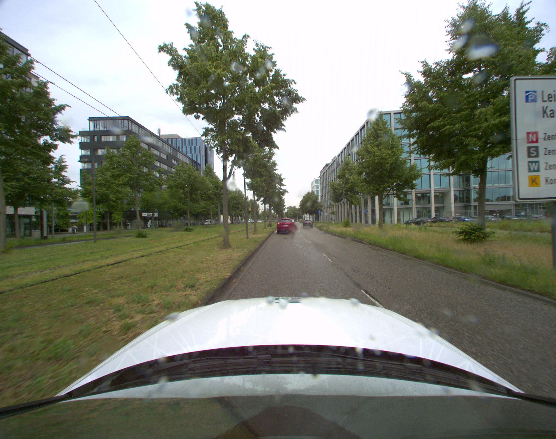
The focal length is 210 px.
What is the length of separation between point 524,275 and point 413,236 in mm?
8706

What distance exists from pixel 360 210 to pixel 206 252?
189 feet

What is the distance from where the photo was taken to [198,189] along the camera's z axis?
3079cm

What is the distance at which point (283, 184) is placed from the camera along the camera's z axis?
30.2 meters

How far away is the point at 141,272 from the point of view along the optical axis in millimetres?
5915

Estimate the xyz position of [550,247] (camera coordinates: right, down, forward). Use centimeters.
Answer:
(1064, 115, 824)

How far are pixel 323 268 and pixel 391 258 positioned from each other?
10.3ft

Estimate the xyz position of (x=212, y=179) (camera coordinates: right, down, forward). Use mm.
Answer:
(-13941, -7626, 41531)

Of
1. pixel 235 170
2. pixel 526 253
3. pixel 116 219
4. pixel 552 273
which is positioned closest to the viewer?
pixel 552 273

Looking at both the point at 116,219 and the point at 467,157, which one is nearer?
the point at 467,157

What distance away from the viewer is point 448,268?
19.9 feet

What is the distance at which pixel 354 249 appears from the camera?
405 inches

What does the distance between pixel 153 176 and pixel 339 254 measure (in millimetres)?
20079

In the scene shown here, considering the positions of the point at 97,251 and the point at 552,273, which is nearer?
the point at 552,273

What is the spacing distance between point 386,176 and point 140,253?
20672 mm

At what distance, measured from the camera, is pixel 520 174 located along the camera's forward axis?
5057mm

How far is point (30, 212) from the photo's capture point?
105ft

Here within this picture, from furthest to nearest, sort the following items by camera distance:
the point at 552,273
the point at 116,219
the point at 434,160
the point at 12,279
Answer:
the point at 116,219
the point at 434,160
the point at 12,279
the point at 552,273

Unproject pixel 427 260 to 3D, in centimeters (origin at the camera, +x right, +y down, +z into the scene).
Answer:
(501, 142, 715)

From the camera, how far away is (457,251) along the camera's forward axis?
776 cm

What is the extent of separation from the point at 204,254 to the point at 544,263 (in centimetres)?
1092

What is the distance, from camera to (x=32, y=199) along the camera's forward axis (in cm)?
2160

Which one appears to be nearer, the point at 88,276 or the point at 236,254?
the point at 88,276
